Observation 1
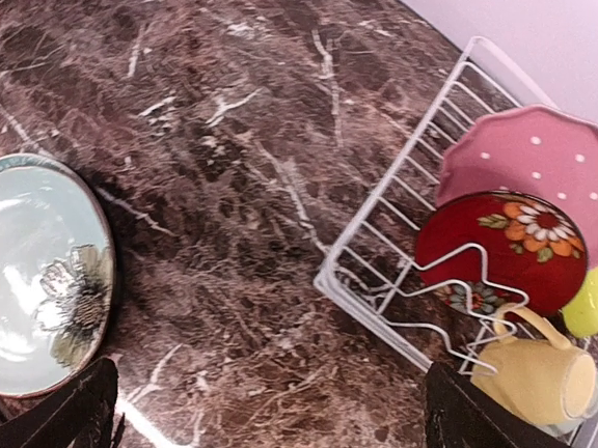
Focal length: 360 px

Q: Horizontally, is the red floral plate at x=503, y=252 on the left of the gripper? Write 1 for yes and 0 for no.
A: 0
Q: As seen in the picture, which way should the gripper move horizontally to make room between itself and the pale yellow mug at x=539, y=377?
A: Left.
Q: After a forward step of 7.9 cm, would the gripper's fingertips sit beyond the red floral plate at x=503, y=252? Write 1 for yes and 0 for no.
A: 0
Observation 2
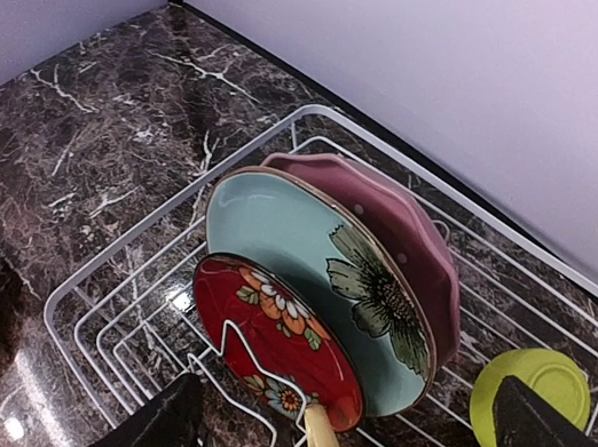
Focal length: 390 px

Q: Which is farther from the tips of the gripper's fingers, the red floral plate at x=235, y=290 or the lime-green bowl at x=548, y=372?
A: The lime-green bowl.
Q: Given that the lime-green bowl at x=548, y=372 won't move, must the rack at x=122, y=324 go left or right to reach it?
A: Right.
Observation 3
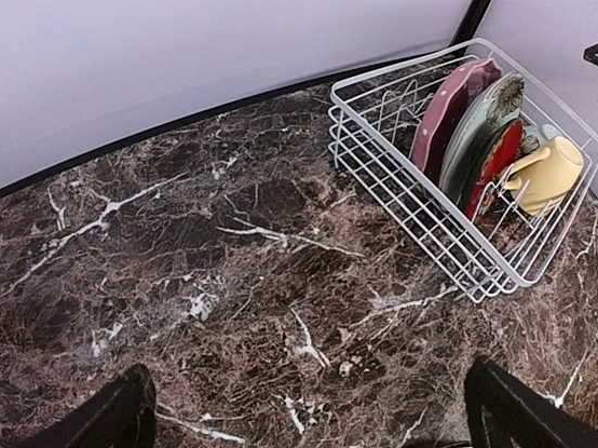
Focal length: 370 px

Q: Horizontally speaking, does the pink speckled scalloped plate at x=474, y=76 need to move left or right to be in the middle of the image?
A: Left.
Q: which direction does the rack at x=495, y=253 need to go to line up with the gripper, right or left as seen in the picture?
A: Left.
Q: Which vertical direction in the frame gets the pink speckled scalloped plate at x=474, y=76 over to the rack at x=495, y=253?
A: Down.
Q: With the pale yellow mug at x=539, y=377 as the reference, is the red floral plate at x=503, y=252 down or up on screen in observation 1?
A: Up.
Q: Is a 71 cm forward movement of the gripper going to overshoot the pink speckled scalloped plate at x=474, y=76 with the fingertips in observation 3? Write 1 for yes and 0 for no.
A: 1
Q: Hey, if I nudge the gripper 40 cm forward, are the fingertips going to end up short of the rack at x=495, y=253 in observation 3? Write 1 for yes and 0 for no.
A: 0
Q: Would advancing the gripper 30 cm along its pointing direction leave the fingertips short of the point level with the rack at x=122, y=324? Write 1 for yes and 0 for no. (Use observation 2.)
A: 0
